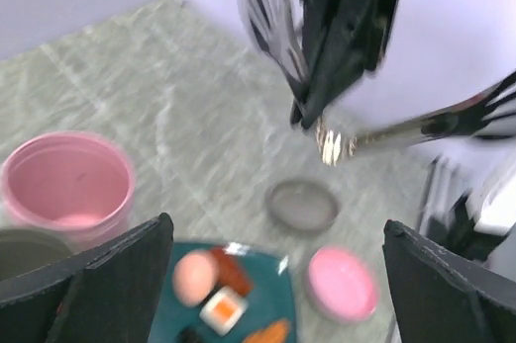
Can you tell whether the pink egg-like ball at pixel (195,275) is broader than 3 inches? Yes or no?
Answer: No.
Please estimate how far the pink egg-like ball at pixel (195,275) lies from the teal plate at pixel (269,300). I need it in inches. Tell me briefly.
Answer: About 4.2 inches.
